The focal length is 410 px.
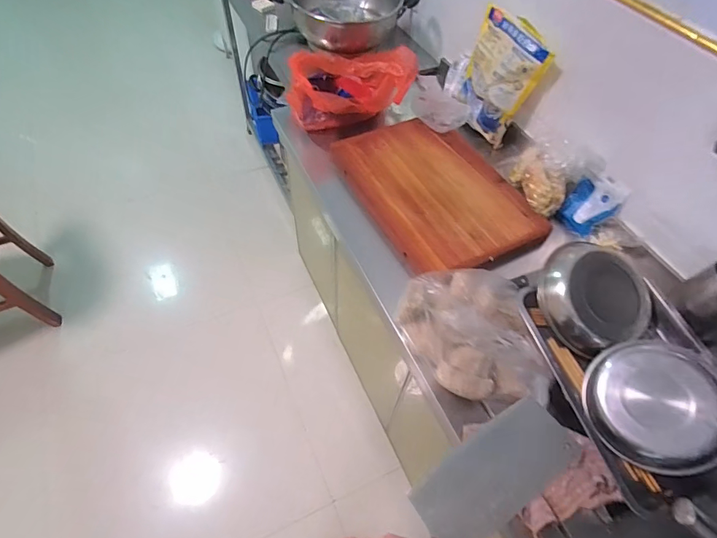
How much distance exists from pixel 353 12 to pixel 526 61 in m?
0.55

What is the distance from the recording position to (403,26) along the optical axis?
1424mm

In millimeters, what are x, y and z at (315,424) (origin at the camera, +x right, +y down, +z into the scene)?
(-154, 560, 1481)

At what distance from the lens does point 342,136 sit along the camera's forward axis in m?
1.17

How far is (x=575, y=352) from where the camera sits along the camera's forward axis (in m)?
0.72

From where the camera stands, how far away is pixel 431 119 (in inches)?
44.64

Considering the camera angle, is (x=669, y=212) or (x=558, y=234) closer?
(x=669, y=212)

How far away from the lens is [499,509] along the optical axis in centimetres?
38.8

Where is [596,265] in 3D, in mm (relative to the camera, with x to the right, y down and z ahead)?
(436, -6, 749)

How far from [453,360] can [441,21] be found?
1.10 meters

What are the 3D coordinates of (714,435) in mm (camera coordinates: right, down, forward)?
(498, 232, 573)

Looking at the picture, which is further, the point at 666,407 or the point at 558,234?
the point at 558,234

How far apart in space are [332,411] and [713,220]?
1.20 metres

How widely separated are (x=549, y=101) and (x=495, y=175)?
224 mm

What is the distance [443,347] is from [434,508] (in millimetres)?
316

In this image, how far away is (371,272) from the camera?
3.978ft

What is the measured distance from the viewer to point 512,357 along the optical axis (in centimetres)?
69.9

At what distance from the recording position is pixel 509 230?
92.6 centimetres

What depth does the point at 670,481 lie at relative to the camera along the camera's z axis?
0.64m

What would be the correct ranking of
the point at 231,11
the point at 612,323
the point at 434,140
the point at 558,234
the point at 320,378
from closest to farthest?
the point at 612,323
the point at 558,234
the point at 434,140
the point at 320,378
the point at 231,11

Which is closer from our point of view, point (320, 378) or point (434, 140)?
point (434, 140)

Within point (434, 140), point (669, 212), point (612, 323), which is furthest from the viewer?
point (434, 140)

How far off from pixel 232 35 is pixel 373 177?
133.3 centimetres
